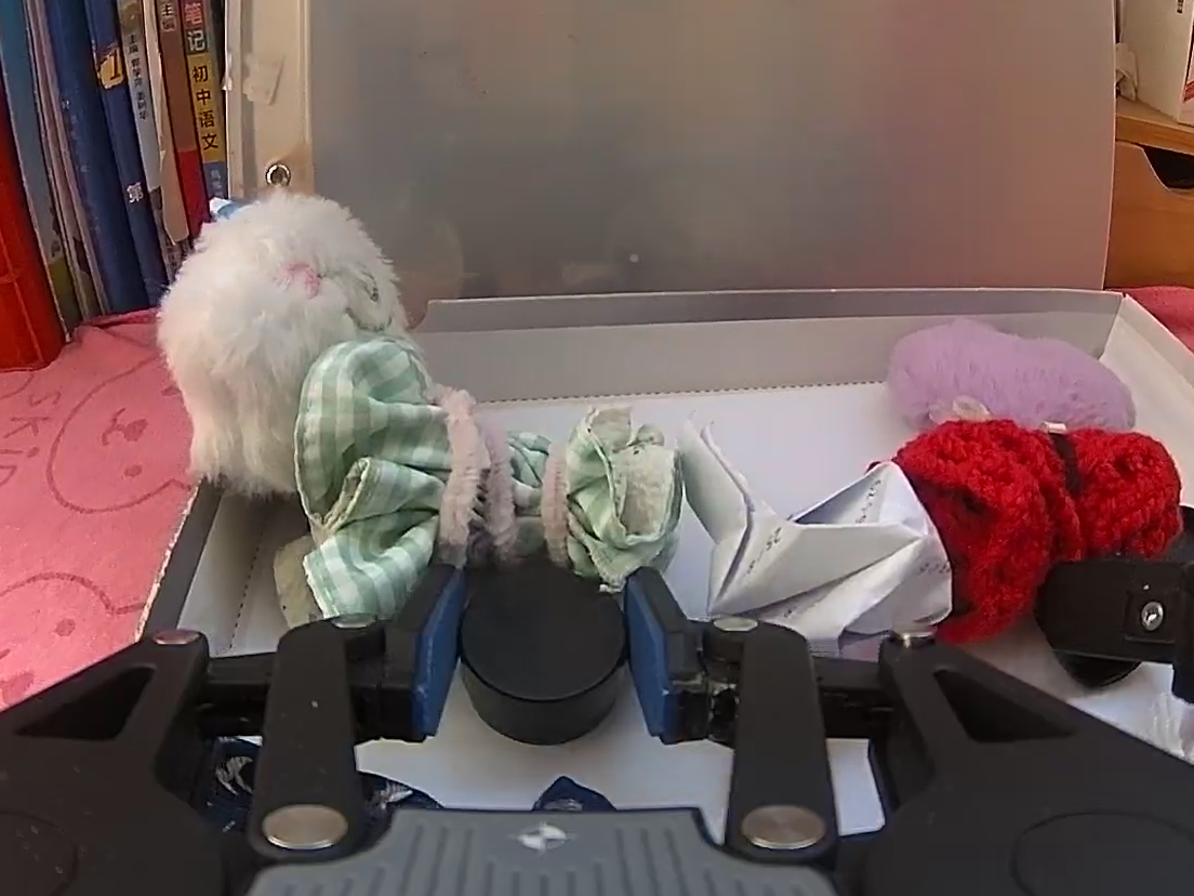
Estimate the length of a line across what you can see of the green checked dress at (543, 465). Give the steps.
Actual span: about 7.8 cm
Endpoints: (298, 483), (676, 456)
Span in the image = sqrt((676 - 298)^2 + (483 - 456)^2) = 379 px
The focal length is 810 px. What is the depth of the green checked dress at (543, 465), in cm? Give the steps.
Distance from the camera = focal length * actual span / span in the image = 810 * 7.8 / 379 = 16.7 cm
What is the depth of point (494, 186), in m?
0.256
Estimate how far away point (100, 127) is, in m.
0.256
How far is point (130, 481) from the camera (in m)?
0.221
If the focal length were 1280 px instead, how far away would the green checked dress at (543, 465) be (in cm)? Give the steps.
Distance from the camera = focal length * actual span / span in the image = 1280 * 7.8 / 379 = 26.3 cm
